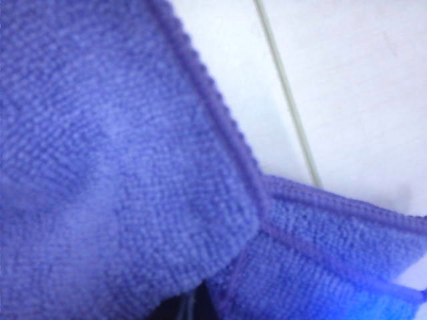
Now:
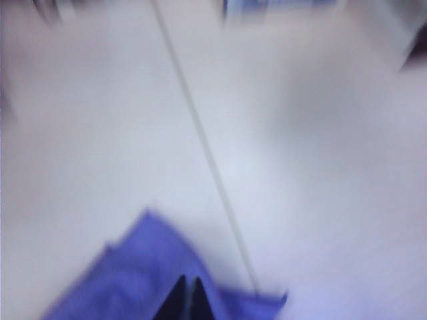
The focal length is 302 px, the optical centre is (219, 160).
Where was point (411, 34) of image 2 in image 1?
out of view
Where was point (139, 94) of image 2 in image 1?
out of view
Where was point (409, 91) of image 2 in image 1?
out of view
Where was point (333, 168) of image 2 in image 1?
out of view
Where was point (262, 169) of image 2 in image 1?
out of view
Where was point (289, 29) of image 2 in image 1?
out of view
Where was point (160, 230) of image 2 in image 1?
out of view
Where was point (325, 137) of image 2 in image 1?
out of view
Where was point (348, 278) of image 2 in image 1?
out of view
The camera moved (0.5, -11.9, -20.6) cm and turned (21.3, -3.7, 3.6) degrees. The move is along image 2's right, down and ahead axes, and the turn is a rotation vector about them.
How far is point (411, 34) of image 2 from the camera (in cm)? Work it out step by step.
Match in image 1: out of view, so can't triangulate
Depth by eye ≈ 42.5 cm
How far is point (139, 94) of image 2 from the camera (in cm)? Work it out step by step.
Match in image 1: out of view, so can't triangulate
Depth by eye ≈ 39.2 cm
